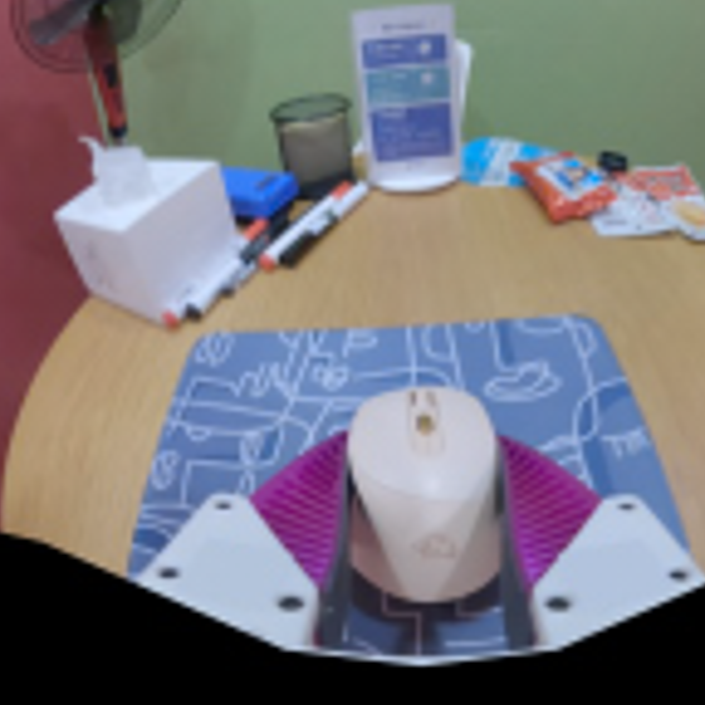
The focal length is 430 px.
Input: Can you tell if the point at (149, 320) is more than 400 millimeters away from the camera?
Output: no
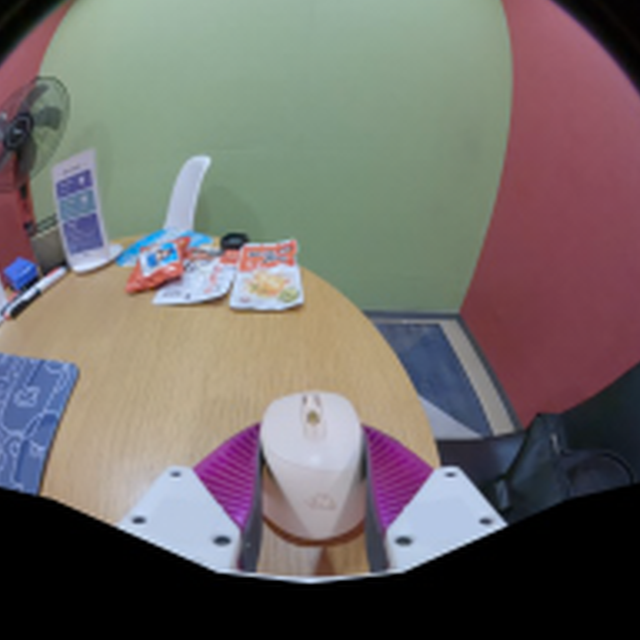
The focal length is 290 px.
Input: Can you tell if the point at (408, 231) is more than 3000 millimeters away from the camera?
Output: no
